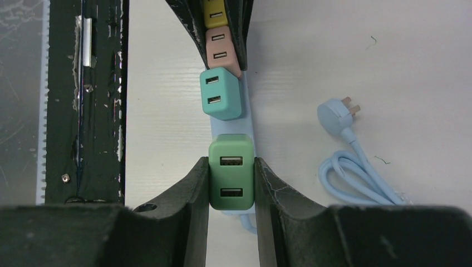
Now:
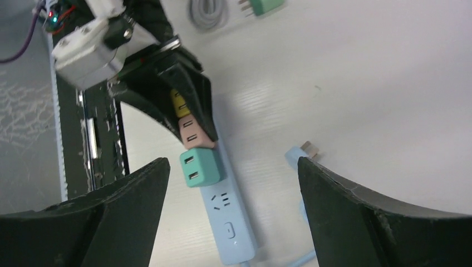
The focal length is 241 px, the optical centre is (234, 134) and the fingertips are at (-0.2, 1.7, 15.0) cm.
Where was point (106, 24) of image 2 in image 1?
out of view
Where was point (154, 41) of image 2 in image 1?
out of view
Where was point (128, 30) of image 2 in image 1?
out of view
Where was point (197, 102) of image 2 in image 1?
[240, 6]
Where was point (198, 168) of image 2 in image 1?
[222, 92]
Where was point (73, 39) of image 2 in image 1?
out of view
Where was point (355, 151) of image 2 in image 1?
[398, 120]
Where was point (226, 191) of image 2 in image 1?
[241, 131]
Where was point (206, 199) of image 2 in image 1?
[216, 133]
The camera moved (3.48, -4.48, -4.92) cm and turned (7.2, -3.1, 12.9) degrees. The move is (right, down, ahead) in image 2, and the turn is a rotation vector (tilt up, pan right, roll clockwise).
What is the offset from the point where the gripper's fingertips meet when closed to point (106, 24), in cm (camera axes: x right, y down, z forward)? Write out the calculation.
Match in image 1: out of view, so can't triangulate
Depth ≈ 16.5 cm
Right of the camera ≈ -8.9 cm
Down from the camera ≈ -7.6 cm
Offset = (right, down, depth) - fingertips = (-8.9, -7.6, 16.5) - (-0.2, 1.7, 15.0) = (-8.7, -9.3, 1.5) cm
Between the fingers? no
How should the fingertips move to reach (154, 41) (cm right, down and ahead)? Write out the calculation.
Match in image 1: out of view, so can't triangulate
Depth ≈ 21.5 cm
Right of the camera = (x - centre x) · depth / focal length = (154 - 234) · 21.5 / 241 = -7.1 cm
Down from the camera = (y - centre y) · depth / focal length = (41 - 134) · 21.5 / 241 = -8.3 cm
Offset = (right, down, depth) - fingertips = (-7.1, -8.3, 21.5) - (-0.2, 1.7, 15.0) = (-6.9, -10.0, 6.5) cm
Between the fingers? no
